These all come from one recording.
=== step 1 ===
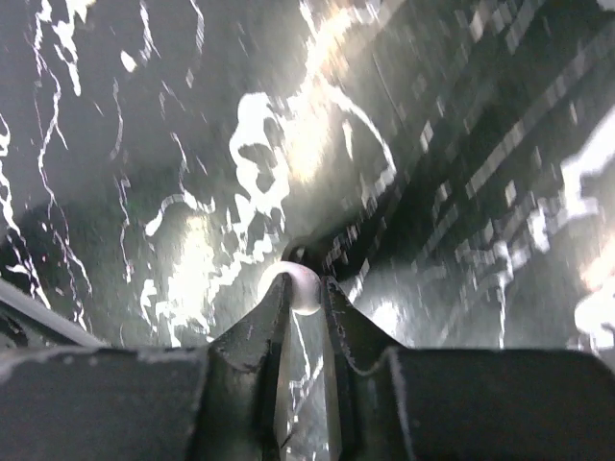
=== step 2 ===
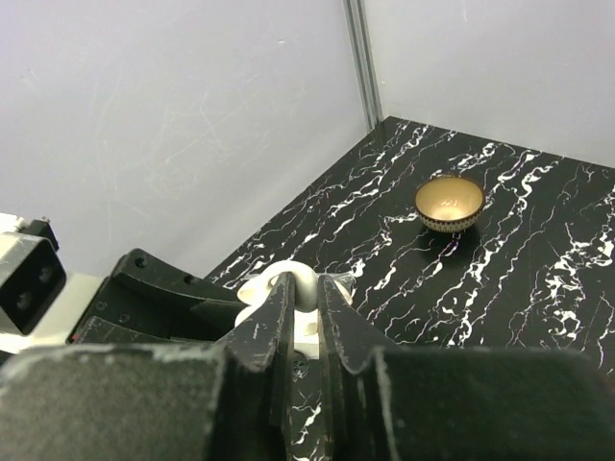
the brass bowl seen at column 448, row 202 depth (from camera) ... 64.8 cm
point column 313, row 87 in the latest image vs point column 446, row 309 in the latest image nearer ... point column 446, row 309 in the latest image
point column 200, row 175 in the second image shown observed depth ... 68.9 cm
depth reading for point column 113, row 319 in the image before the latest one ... 24.0 cm
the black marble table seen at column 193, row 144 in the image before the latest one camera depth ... 14.8 cm
